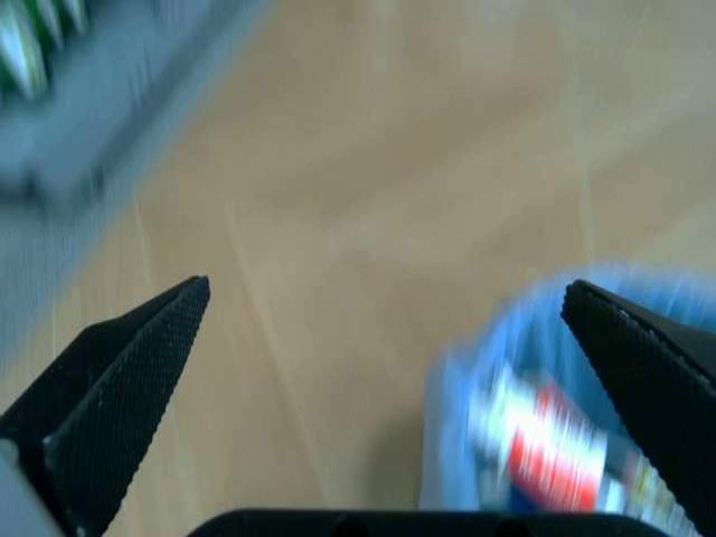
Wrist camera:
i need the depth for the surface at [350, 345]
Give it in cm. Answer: 51.5 cm
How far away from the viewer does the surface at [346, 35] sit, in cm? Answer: 93.4 cm
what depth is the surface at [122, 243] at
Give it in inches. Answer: 25.3 in
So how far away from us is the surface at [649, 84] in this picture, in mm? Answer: 747 mm
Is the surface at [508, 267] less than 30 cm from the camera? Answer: no
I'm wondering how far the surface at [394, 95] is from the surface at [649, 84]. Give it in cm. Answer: 52.7 cm
